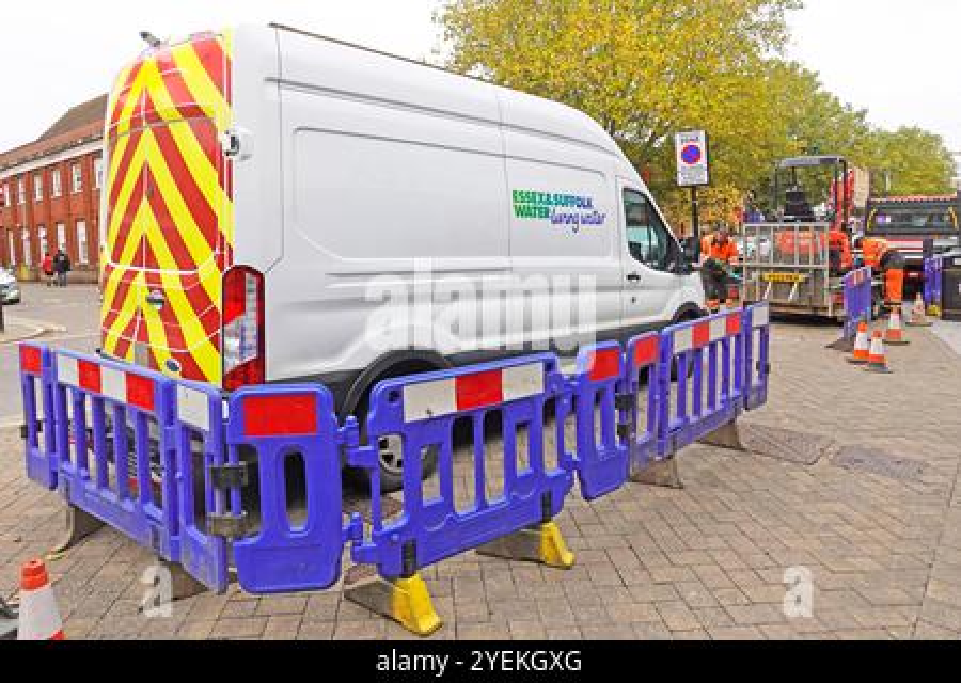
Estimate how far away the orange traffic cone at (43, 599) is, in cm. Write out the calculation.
Endpoints: (39, 558), (39, 640)
Physical span ≈ 28.6 cm
Apparent span = 640 - 558 = 82 px
Focal length ≈ 710 px
Depth = focal length * physical span / apparent span = 710 * 28.6 / 82 = 247.6 cm
